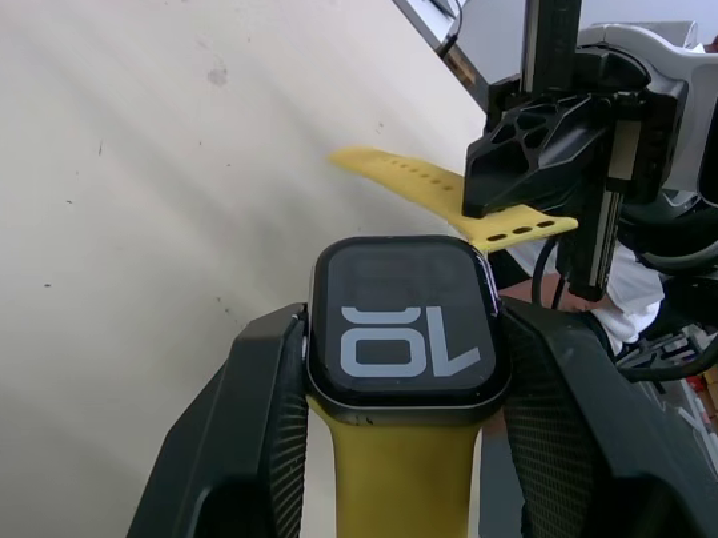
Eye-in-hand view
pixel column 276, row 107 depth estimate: 10.5 in.
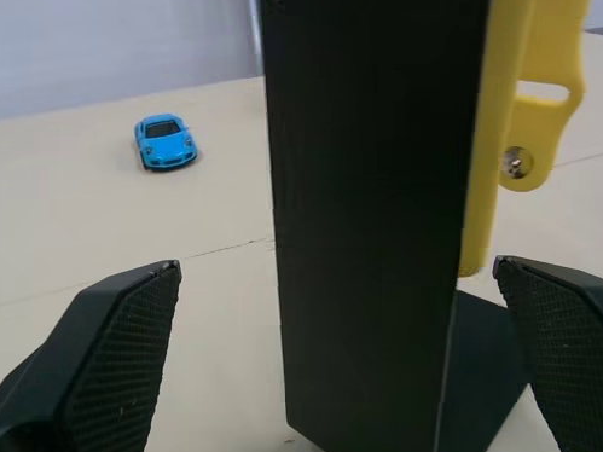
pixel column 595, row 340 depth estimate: 2.7 in.
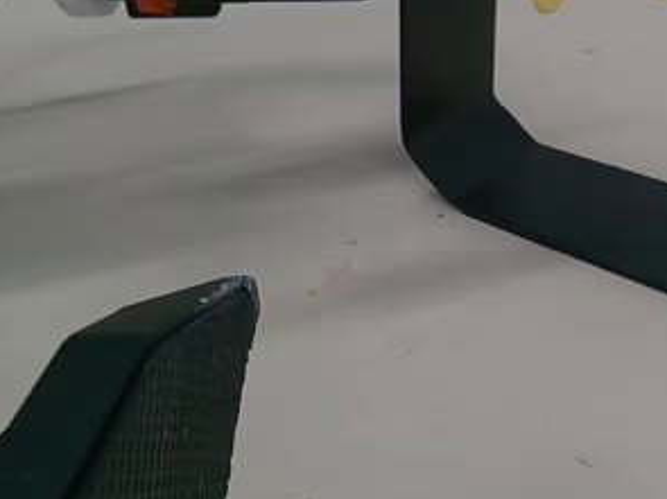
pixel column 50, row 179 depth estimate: 13.3 in.
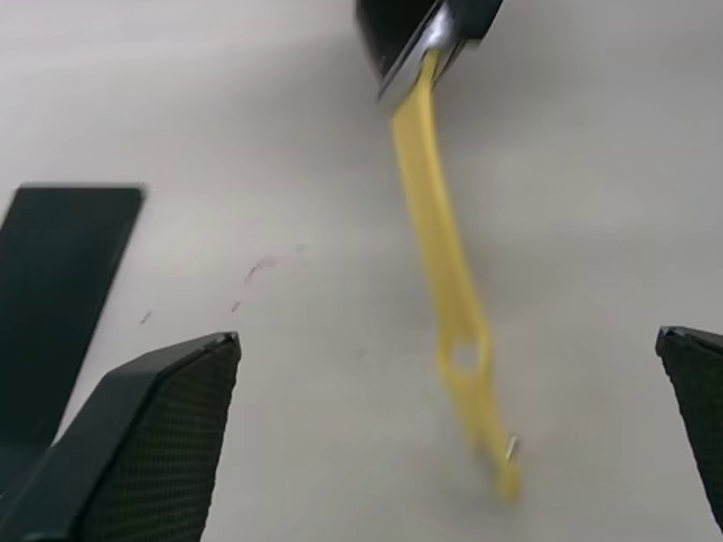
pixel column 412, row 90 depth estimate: 5.4 in.
